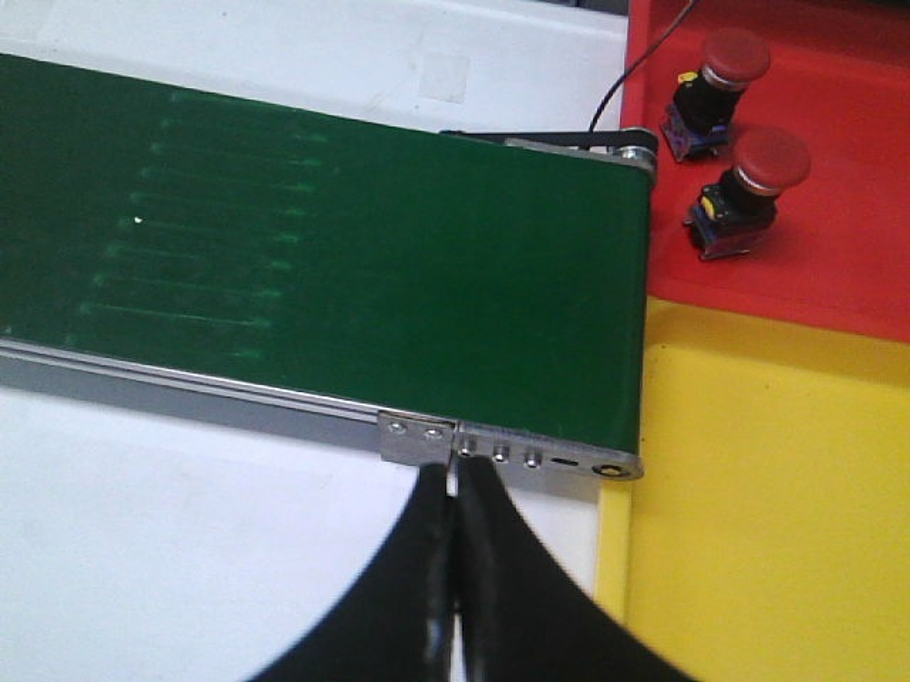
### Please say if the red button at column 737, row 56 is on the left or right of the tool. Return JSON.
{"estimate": "right"}

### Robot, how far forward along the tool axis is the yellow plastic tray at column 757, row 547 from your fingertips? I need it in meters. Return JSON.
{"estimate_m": 0.187}

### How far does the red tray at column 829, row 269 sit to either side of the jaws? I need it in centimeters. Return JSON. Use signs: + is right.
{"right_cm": 21.9}

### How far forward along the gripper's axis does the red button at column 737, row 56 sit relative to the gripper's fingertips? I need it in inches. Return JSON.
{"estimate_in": 12.5}

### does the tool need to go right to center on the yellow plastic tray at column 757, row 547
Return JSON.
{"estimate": true}

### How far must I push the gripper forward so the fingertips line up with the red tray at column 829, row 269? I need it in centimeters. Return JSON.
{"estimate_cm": 30.7}

